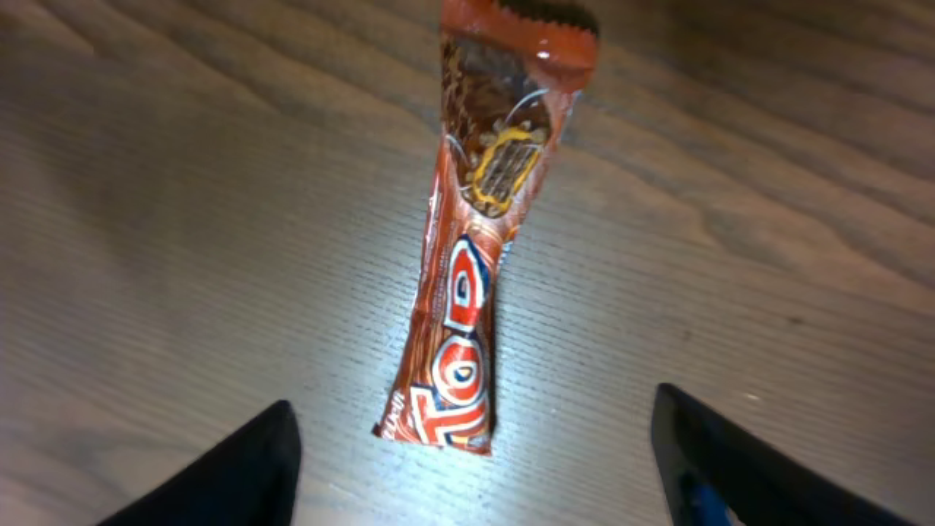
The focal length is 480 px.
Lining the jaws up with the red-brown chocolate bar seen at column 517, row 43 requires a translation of two centimetres right and seven centimetres up.
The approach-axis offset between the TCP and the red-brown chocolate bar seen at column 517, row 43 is nine centimetres.
